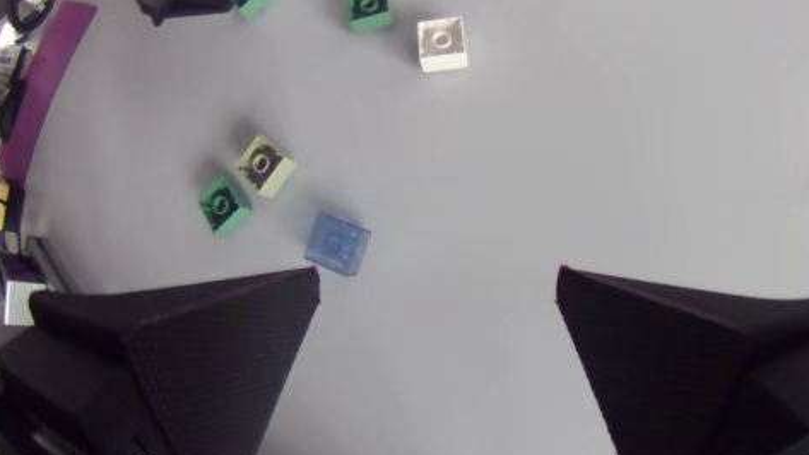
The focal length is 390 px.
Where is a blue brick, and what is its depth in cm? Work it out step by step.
Pixel: (339, 242)
Opposite edges: (329, 269), (345, 220)
Size in pixels = √((345 − 329)² + (269 − 220)²) = 52 px
True size ≈ 3.2 cm
Distance = focal length × true size ÷ size in pixels = 390 × 3.2 ÷ 52 = 24.0 cm
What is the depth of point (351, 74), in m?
0.28
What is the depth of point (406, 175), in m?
0.26
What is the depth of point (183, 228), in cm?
27.1
